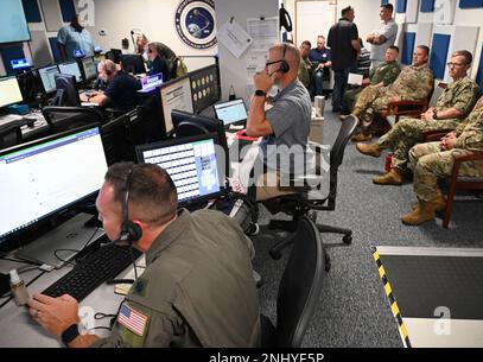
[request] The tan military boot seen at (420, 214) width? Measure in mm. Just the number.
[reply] 126
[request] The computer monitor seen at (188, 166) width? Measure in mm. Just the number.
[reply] 393
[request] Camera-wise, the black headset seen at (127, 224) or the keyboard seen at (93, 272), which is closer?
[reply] black headset
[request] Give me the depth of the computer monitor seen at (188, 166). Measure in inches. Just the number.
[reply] 81
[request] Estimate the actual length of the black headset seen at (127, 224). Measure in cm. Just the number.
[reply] 24
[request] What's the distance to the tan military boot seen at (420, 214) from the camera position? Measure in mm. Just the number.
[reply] 3195
